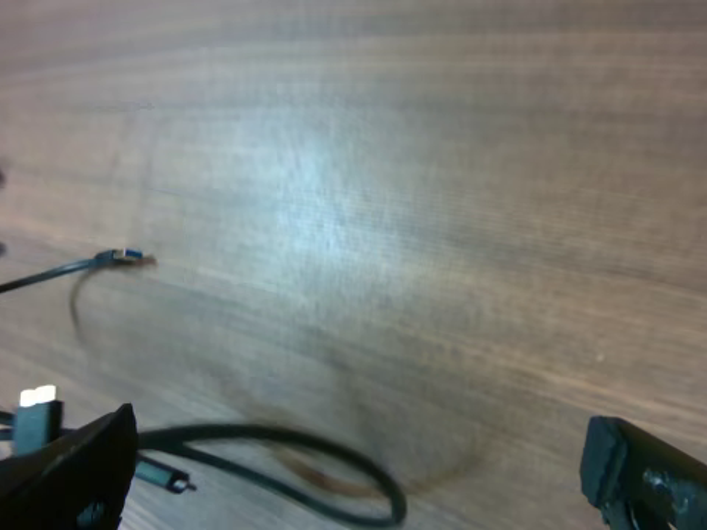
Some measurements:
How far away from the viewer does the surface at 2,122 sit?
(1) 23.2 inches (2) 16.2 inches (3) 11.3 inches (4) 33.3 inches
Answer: (2)
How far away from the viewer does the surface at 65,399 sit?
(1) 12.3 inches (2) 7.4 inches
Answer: (1)
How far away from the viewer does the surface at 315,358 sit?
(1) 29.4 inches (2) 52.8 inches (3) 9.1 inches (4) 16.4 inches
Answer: (3)
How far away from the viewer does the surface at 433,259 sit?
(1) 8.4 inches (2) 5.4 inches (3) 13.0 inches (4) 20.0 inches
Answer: (1)
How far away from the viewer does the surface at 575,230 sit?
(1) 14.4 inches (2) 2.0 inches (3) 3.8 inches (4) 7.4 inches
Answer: (4)
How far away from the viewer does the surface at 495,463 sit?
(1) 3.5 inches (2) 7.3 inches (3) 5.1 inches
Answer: (2)
